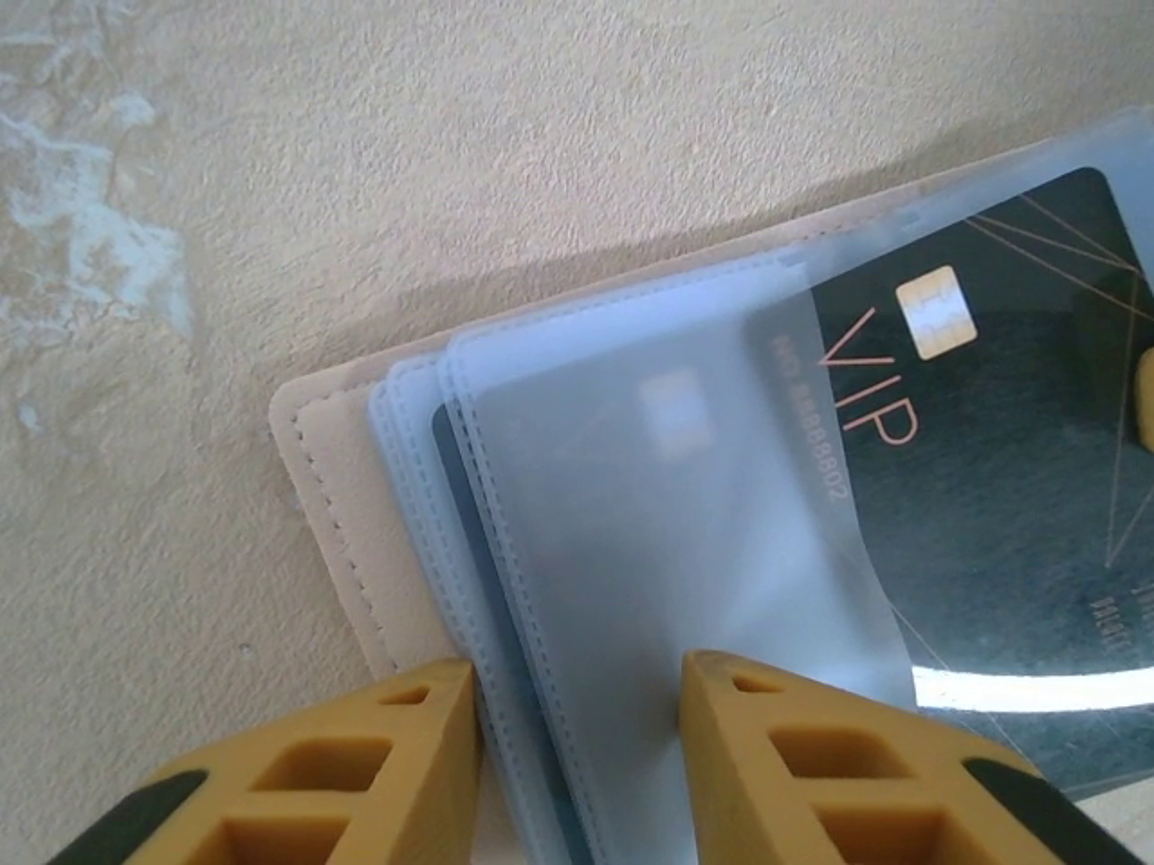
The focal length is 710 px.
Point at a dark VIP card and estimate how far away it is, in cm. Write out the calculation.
Location: (987, 343)
Edge pixels: (960, 223), (1098, 789)
Span in the image = √((1098 − 960)² + (789 − 223)²) = 583 px
True span ≈ 8.6 cm
Distance from the camera = focal length × true span ÷ span in the image = 710 × 8.6 ÷ 583 = 10.5 cm
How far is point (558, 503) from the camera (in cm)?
9.0
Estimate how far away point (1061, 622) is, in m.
0.101
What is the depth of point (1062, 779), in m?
0.103
